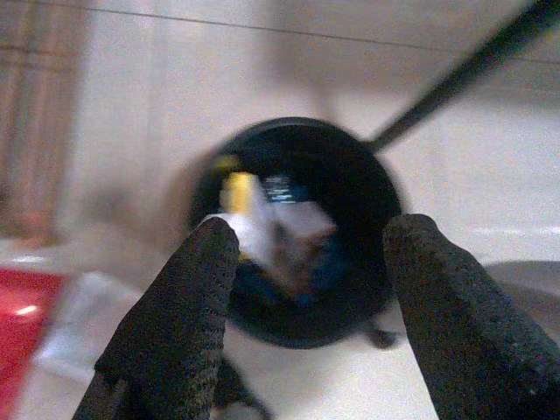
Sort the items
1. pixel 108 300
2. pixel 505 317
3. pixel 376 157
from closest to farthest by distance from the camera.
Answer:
pixel 505 317 → pixel 376 157 → pixel 108 300

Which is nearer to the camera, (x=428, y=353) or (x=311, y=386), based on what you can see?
(x=428, y=353)

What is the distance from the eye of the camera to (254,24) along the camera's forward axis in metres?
0.734

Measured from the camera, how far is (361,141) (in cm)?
43.7

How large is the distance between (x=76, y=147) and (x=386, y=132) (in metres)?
0.516

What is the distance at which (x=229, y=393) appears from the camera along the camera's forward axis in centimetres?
54.1

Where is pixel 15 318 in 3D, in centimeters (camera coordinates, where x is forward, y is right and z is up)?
(53.0, -39.9, -16.3)

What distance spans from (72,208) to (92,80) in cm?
23.7

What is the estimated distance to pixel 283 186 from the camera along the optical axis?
0.553m

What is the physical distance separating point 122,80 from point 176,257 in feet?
2.240

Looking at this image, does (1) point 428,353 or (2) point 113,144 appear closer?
(1) point 428,353

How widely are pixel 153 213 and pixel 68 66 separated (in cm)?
29.8

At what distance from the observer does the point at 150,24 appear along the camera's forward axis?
68.7 cm

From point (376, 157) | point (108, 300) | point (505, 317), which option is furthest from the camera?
point (108, 300)

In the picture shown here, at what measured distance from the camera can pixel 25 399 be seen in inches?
20.75

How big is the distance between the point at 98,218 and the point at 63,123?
6.89 inches

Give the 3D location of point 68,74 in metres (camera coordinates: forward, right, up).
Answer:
(0.621, -0.375, 0.235)

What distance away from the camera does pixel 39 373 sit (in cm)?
53.5

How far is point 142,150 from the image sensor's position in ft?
2.105

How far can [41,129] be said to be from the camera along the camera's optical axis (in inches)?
23.37

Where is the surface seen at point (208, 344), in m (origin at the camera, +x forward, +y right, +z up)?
(0.067, -0.014, -0.026)

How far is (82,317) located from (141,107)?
0.375 meters

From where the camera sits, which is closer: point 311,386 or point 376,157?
point 376,157
